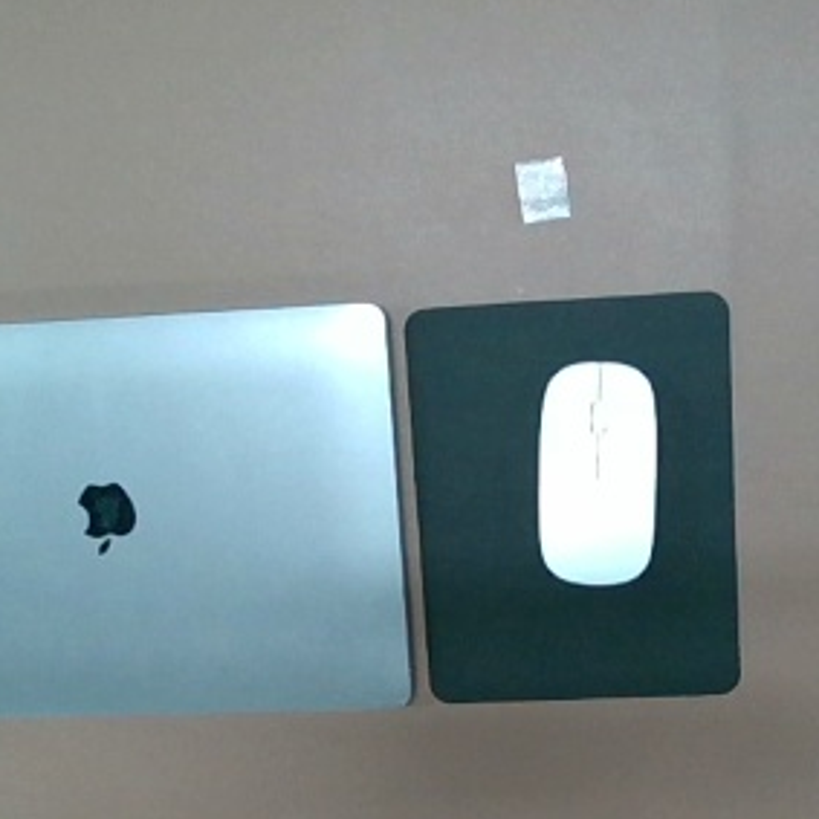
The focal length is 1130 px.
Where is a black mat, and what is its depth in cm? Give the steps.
Location: (476, 562)
Edge pixels: (565, 301), (585, 697)
Span in the image = sqrt((585 - 565)^2 + (697 - 301)^2) = 397 px
Real span: about 20.5 cm
Distance from the camera = focal length * real span / span in the image = 1130 * 20.5 / 397 = 58.4 cm
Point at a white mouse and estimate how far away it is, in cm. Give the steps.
Location: (594, 470)
Edge pixels: (599, 363), (599, 586)
Span in the image = 586 - 363 = 223 px
Real span: about 11.4 cm
Distance from the camera = focal length * real span / span in the image = 1130 * 11.4 / 223 = 57.8 cm
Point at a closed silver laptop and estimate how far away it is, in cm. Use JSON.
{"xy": [111, 513], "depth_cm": 58.4}
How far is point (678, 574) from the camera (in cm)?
57.6
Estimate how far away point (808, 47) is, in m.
0.53
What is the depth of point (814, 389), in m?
0.56
